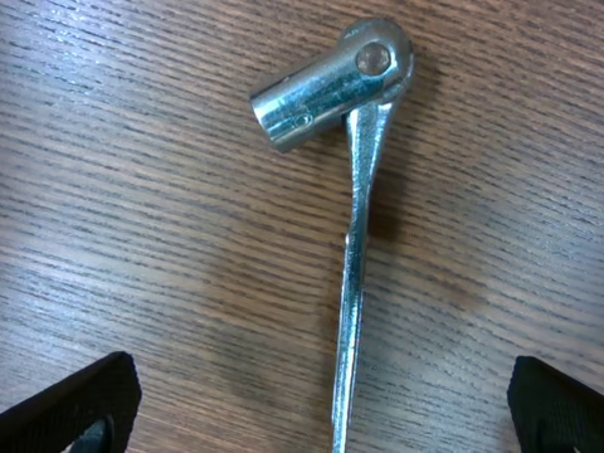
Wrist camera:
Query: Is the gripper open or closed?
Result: The gripper is open.
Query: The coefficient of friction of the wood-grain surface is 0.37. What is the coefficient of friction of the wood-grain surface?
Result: 0.37
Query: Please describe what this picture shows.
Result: The picture shows a silver metal tool with a hinged cylindrical head and a slender handle lying on a brown wood-grain surface, with two black gripper fingers visible at the lower corners.
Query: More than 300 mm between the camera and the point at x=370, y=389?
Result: no
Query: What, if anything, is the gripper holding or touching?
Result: The gripper does not appear to be holding or touching anything.
